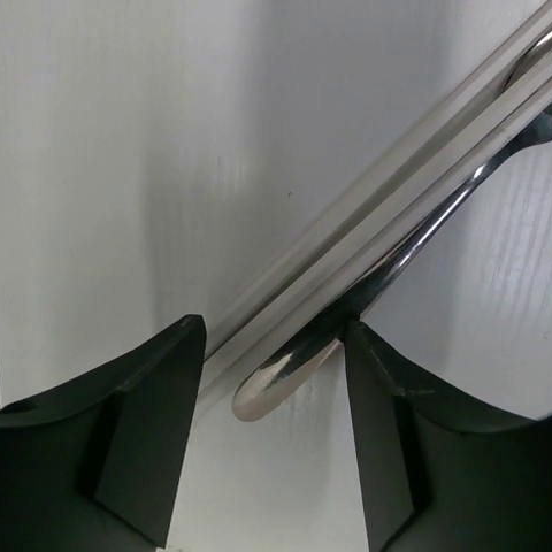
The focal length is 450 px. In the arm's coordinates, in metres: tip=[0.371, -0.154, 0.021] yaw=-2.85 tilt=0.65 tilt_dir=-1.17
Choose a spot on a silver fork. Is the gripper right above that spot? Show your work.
Silver fork: at (275, 380)
Going straight down, the gripper lands at: (273, 325)
Gap right in the picture ~ 0.001 m
Gap up in the picture ~ -0.018 m
Picture right, in the arm's axes = (cos(yaw), sin(yaw)) = (cos(-2.85), sin(-2.85)) = (-0.958, -0.287)
Picture up, in the arm's axes = (-sin(yaw), cos(yaw)) = (0.287, -0.958)
Move = gap right * picture right + gap up * picture up = 0.001 * (-0.958, -0.287) + (-0.018) * (0.287, -0.958) = (-0.006, 0.017) m
Goal = tip + move = (0.371, -0.154) + (-0.006, 0.017) = (0.365, -0.137) m
Distance to move = sqrt((-0.006)**2 + 0.017**2) = 0.018 m
Lined up (within 0.02 m)? 0.018 < 0.02, so yes
